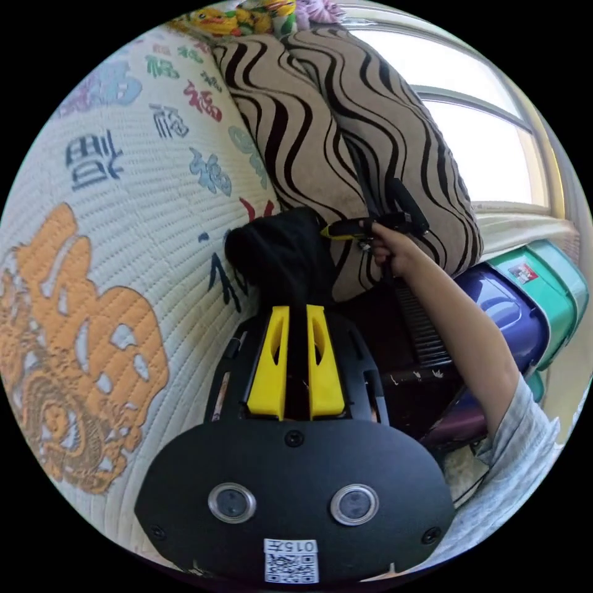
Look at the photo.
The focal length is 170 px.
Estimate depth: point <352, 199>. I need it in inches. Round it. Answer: 16
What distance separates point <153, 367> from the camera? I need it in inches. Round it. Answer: 4
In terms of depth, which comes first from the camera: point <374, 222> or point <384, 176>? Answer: point <374, 222>
